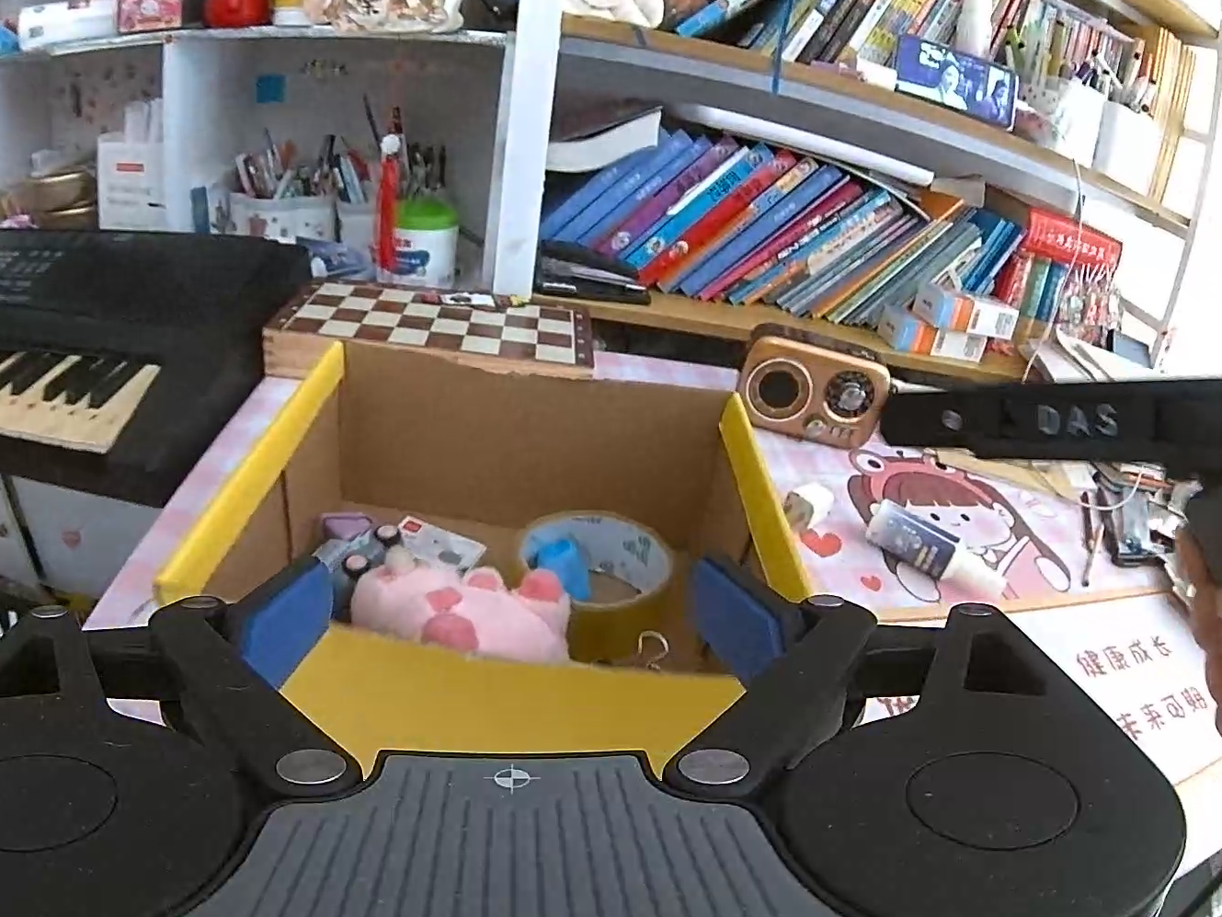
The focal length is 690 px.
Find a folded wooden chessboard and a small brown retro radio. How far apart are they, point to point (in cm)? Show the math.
Folded wooden chessboard: at (436, 326), depth: about 59.7 cm
Small brown retro radio: at (813, 395), depth: about 56.1 cm
Gap in the image plane: about 33.5 cm
Depth gap = 59.7 - 56.1 = 3.6 cm
Distance = sqrt(gap in the image plane^2 + depth gap^2) = sqrt(33.5^2 + 3.6^2) = 33.7 cm
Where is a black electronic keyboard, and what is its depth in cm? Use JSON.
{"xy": [8, 326], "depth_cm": 53.7}
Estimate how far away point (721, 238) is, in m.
0.734
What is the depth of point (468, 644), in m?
0.260
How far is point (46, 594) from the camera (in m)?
1.025
